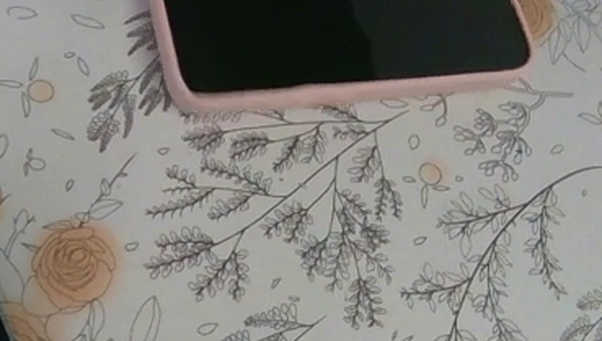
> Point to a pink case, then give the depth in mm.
(x=343, y=8), 290 millimeters
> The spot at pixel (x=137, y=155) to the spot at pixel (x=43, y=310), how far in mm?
approx. 64 millimeters
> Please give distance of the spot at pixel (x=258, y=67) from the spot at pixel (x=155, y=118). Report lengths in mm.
approx. 44 millimeters
